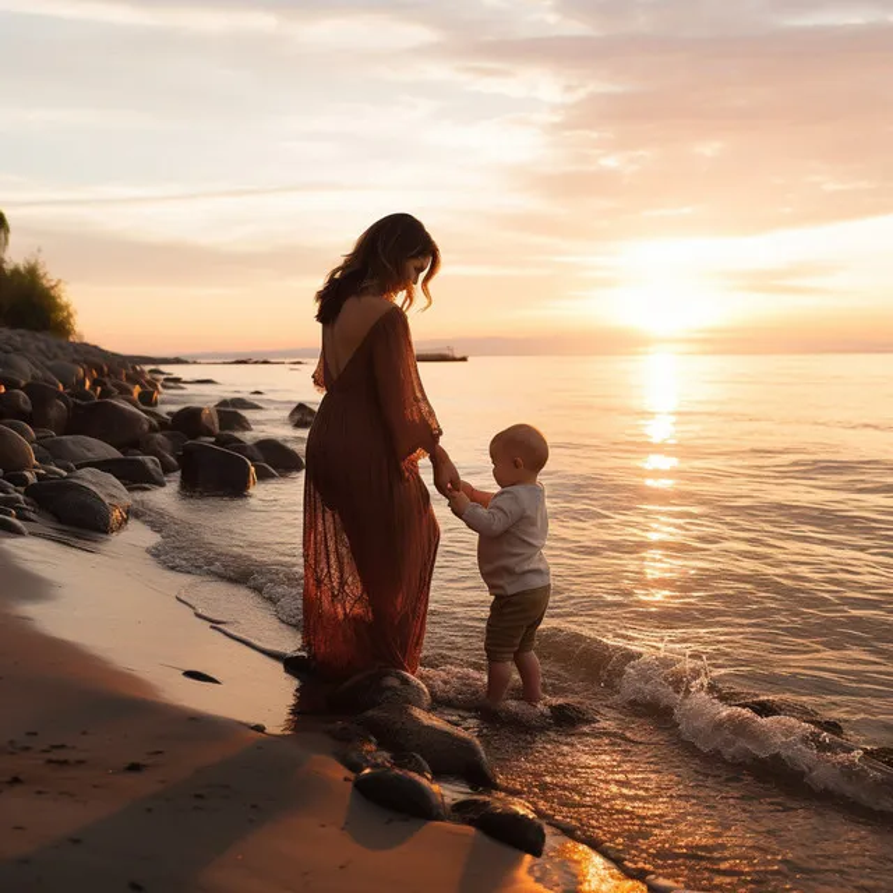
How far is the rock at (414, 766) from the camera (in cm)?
426.2
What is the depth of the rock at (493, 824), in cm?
370.3
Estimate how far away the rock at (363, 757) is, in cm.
426.6
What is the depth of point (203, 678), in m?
5.211
